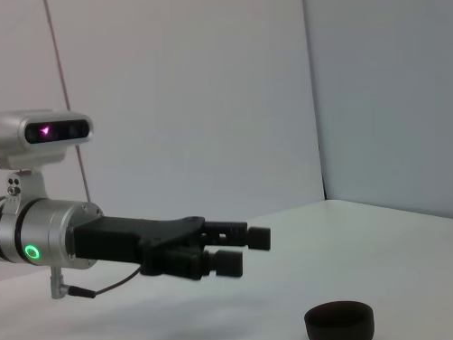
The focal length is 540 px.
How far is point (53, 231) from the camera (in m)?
0.42
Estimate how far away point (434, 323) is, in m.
0.43
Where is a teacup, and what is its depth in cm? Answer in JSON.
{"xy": [340, 327], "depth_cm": 38.2}
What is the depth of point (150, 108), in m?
0.81
